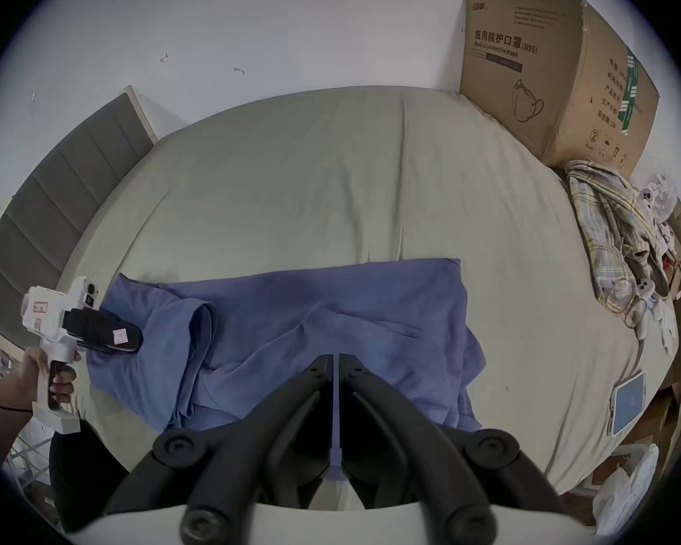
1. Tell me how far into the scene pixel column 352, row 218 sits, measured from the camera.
275 mm
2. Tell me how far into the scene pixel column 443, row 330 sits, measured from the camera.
189 mm
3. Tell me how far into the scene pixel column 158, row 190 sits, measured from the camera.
406 mm
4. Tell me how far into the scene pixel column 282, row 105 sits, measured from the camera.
598 mm
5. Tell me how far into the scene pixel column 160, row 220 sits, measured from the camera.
332 mm
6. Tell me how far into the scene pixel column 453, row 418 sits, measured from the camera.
151 mm
